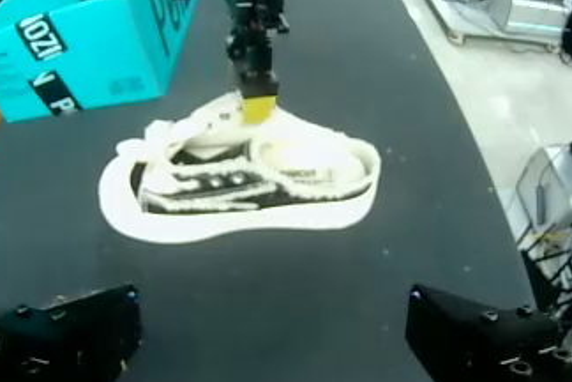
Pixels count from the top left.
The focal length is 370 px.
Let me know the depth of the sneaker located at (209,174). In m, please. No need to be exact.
Roughly 0.33 m
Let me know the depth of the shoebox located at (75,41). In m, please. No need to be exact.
Roughly 0.39 m
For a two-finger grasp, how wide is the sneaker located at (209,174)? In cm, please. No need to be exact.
Roughly 12 cm
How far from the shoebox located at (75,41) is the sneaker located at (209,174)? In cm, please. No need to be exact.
Roughly 25 cm
